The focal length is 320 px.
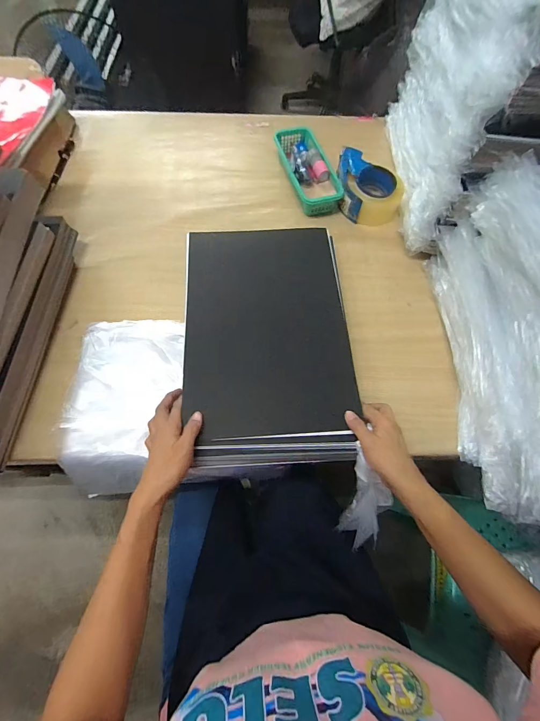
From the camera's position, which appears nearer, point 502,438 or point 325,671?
point 325,671

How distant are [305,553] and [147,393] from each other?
394mm

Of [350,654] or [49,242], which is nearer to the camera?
[350,654]

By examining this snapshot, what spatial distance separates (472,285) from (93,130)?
935 millimetres

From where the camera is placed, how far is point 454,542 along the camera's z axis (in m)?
0.356

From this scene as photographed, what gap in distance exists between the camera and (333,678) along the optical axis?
0.230 metres

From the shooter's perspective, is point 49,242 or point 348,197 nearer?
point 49,242

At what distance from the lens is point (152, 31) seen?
178.6 centimetres

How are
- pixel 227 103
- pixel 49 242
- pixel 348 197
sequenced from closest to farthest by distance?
pixel 49 242 < pixel 348 197 < pixel 227 103

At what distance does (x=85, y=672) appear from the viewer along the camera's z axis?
307mm

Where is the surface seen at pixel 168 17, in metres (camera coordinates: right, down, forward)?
(-0.547, -1.854, 1.733)

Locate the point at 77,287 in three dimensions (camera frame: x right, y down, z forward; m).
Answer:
(-0.359, -0.137, 0.598)

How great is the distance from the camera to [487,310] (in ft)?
1.423

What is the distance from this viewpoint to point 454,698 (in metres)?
0.213

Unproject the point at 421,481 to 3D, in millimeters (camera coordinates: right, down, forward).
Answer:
(178, 141, 376)

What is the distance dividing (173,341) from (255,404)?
174mm

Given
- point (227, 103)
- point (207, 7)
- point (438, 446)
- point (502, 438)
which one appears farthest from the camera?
point (227, 103)

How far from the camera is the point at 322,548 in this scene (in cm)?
57.4

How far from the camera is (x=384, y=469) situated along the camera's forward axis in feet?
1.274

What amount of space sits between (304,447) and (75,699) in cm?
33.4

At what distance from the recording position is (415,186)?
0.609m

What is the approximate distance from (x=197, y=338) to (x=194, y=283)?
0.360ft

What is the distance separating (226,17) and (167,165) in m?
1.662
